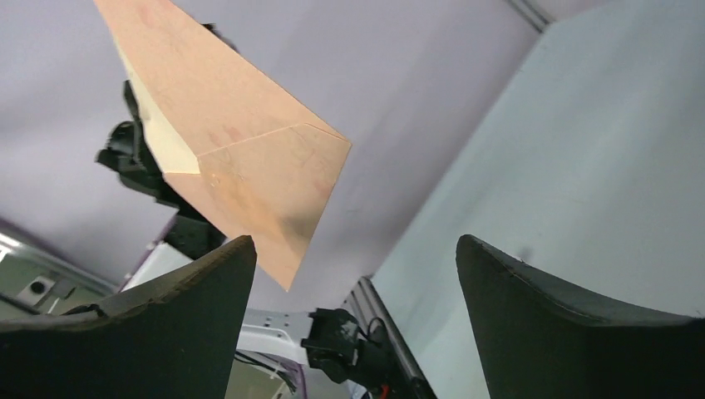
The estimated depth of the surface at 367,113 from the camera is eighty-one centimetres.
Seen from the camera, the surface at 455,365 lies at a depth of forty-seven centimetres.
In camera coordinates, the surface at 449,56 has a depth of eighty-two centimetres.
Weighing the surface at 93,219 against the surface at 265,247 for camera distance, the nearer is the surface at 265,247.
The camera is separated from the surface at 61,18 by sixty-six centimetres.
